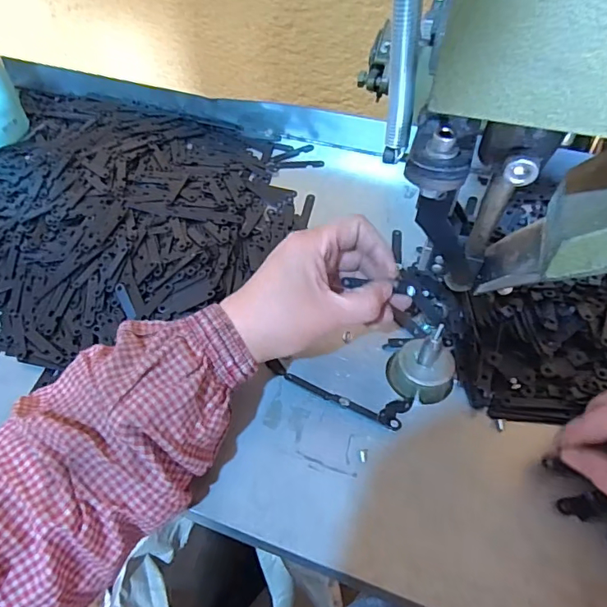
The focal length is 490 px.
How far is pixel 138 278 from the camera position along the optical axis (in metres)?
0.401

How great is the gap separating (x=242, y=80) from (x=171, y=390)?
1.245 m

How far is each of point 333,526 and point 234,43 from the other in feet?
4.185

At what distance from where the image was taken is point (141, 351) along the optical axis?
288mm

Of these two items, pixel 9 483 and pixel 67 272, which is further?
pixel 67 272

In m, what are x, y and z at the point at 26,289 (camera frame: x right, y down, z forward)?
(-0.247, -0.012, 0.413)

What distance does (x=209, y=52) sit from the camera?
1.310 m

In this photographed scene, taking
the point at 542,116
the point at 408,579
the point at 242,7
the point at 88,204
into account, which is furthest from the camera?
the point at 242,7

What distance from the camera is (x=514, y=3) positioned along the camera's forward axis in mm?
149

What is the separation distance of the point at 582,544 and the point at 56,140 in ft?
1.932

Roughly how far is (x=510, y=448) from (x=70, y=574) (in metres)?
0.288

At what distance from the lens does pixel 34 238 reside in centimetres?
43.7

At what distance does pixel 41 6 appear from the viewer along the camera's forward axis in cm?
135.9

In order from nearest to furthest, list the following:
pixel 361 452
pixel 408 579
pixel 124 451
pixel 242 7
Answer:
pixel 124 451 → pixel 408 579 → pixel 361 452 → pixel 242 7

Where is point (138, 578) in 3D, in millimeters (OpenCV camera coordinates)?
(-216, 359, 613)

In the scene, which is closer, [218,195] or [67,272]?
[67,272]

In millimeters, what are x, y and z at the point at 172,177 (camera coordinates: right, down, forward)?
(-134, -128, 489)

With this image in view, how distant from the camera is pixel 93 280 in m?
0.407

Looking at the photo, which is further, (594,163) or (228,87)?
(228,87)

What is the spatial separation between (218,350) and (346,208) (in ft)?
0.823

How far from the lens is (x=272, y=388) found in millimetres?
367

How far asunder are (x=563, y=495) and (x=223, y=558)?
0.783 m

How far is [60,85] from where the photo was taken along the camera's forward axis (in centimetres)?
58.4
